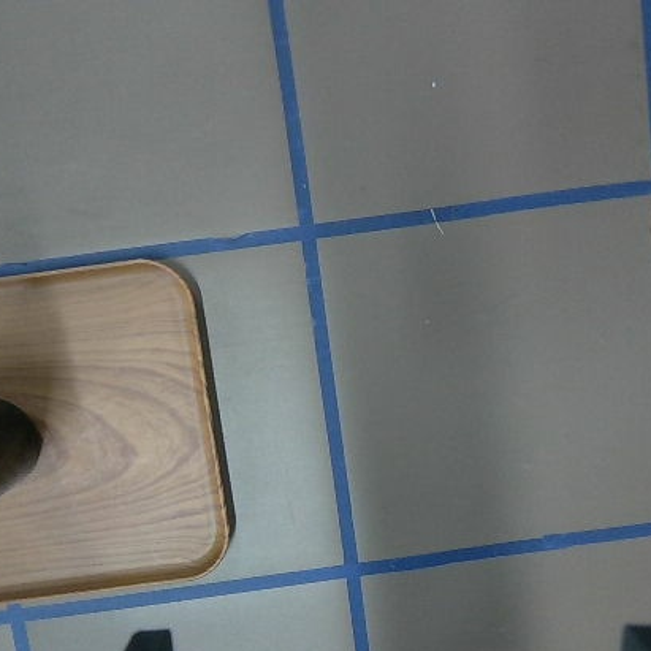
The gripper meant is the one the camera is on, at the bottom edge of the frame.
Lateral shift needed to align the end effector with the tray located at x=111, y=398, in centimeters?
left by 17.0 centimeters
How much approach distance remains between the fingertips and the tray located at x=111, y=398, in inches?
approx. 13.8 inches
